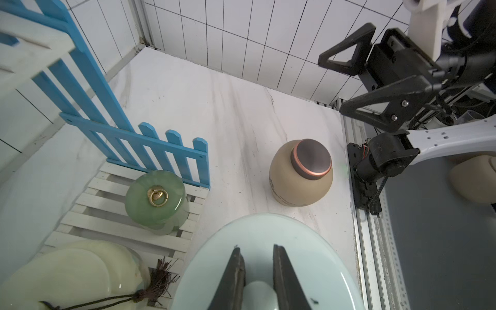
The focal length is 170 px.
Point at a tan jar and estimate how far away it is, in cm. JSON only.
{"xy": [300, 173], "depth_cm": 30.1}
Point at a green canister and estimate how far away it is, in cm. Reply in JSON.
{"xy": [157, 207], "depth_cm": 24.3}
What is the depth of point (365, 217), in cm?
43.7
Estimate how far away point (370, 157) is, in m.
0.451
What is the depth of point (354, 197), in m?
0.453
